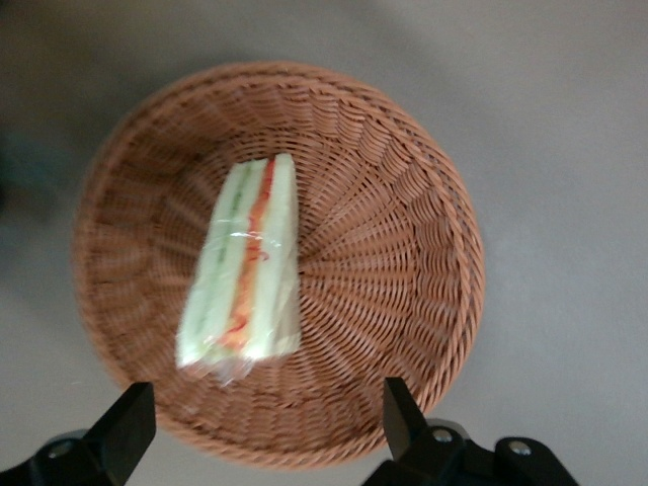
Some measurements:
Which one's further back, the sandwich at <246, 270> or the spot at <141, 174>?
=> spot at <141, 174>
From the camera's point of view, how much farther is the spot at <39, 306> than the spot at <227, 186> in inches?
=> 3.3
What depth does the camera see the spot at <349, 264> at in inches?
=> 11.9
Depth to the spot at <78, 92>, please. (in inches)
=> 12.5
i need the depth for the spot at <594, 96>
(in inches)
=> 11.1
